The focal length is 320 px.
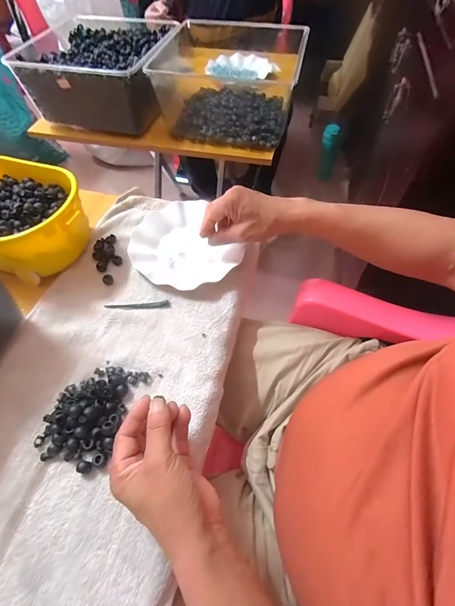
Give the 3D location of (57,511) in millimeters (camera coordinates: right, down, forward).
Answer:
(-175, 214, 324)

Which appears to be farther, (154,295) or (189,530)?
(154,295)

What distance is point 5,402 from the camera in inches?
15.27

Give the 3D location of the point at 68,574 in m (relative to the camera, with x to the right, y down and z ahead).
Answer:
(-0.150, 0.257, 0.297)

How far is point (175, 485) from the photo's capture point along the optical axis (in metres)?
0.264

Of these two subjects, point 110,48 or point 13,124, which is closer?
point 110,48

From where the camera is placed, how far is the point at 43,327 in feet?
1.455

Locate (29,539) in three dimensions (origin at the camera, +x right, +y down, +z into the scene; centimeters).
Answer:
(-19.6, 23.5, 31.2)

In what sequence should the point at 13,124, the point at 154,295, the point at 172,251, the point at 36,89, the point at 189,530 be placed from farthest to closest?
the point at 13,124, the point at 36,89, the point at 172,251, the point at 154,295, the point at 189,530

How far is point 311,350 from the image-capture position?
0.462 meters

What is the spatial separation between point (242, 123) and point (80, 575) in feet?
2.654

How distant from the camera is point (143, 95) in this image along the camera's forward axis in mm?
647

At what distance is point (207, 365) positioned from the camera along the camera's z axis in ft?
1.344

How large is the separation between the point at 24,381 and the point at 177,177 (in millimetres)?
1097

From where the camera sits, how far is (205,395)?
389 mm

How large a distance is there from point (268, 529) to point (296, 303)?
0.295 m

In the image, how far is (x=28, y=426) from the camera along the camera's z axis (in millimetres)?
371

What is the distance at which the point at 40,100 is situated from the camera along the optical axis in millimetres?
707

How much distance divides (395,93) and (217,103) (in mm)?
385

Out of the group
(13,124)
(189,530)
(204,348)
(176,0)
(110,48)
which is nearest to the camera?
(189,530)

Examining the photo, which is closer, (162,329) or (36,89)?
(162,329)

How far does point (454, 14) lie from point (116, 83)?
580mm

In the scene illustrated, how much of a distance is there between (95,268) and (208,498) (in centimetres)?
36.9
